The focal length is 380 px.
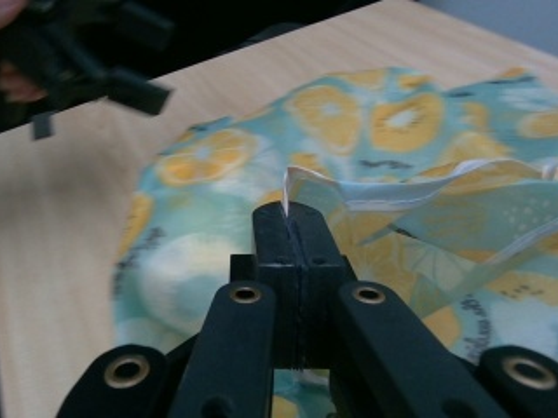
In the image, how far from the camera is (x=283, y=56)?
465 mm

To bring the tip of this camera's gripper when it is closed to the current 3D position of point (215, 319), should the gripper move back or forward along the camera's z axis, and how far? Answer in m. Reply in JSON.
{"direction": "back", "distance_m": 0.049}

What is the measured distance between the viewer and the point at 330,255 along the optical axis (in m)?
0.084

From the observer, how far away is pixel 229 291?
7.2 centimetres

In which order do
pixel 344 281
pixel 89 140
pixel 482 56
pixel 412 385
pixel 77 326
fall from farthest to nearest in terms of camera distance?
1. pixel 482 56
2. pixel 89 140
3. pixel 77 326
4. pixel 344 281
5. pixel 412 385

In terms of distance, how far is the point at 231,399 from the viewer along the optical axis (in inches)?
1.88

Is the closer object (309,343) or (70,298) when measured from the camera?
(309,343)

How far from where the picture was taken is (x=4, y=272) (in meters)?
0.270

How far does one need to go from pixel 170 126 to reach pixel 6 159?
166 mm

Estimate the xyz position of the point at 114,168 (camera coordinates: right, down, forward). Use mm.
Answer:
(-154, -38, 342)

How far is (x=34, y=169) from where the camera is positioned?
0.344 meters

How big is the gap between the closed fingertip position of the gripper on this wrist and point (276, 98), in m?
0.319

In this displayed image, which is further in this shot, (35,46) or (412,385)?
(35,46)

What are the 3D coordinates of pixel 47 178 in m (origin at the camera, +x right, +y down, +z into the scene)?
(-0.215, -0.028, 0.336)

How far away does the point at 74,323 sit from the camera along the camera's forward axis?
0.799ft

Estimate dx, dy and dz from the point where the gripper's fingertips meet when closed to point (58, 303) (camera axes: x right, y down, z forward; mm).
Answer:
(-154, 60, 140)

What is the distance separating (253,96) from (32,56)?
0.229 meters

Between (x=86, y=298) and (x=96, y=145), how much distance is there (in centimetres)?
17.4

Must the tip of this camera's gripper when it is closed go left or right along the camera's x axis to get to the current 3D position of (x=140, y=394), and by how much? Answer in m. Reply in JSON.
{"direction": "left", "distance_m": 0.019}

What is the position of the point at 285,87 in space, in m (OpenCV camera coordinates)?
(0.006, -0.134, 0.420)

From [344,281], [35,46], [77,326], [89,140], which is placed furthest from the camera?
[89,140]

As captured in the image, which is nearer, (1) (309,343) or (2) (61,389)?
(1) (309,343)

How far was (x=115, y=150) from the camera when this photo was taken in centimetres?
35.8

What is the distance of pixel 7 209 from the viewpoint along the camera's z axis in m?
0.311

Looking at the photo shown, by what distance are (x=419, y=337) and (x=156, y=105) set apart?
0.771ft

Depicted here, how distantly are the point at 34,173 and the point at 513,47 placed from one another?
21.36 inches

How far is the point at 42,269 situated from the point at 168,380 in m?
0.272
